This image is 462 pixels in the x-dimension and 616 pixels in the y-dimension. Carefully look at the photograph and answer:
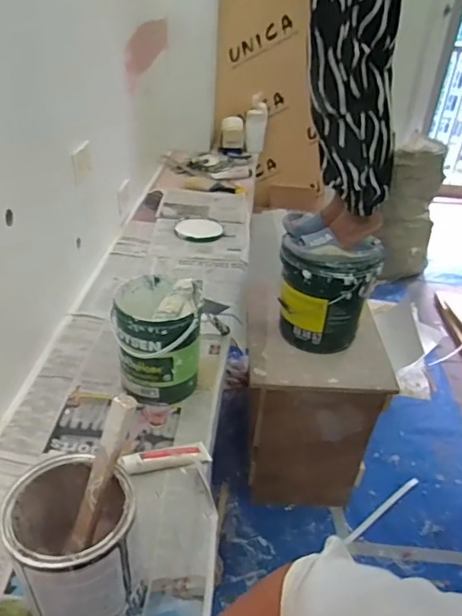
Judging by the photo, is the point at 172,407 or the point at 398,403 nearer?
the point at 172,407

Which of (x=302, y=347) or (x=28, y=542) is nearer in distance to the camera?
(x=28, y=542)

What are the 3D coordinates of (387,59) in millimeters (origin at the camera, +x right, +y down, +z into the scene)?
(367, -578, 1260)

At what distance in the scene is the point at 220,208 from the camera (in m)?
2.04

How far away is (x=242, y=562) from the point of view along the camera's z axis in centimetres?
172.8

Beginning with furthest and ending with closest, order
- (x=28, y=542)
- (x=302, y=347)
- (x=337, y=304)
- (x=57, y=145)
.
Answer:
(x=302, y=347) > (x=337, y=304) > (x=57, y=145) > (x=28, y=542)

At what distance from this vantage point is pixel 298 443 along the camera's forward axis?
68.44 inches

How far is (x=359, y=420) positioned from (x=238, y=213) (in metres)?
0.91

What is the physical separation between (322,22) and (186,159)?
139.0 centimetres

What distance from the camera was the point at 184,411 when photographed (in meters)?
1.06

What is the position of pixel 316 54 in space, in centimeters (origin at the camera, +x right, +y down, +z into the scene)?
(19.6, -57.8, 123.4)

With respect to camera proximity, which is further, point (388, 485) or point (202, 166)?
point (202, 166)

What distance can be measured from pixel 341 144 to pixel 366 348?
2.254 feet

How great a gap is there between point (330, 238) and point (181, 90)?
134.6 cm

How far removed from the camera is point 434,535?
1.87m

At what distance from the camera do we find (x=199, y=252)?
170.7cm

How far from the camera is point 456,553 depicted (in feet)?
5.97

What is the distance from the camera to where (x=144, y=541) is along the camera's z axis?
2.579 feet

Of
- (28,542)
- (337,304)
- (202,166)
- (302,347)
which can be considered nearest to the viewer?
(28,542)

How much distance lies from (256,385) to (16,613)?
100.5 centimetres

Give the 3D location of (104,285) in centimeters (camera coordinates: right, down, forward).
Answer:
(-37.3, -6.3, 149.5)

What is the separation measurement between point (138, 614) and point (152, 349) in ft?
1.51

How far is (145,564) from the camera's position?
751 millimetres
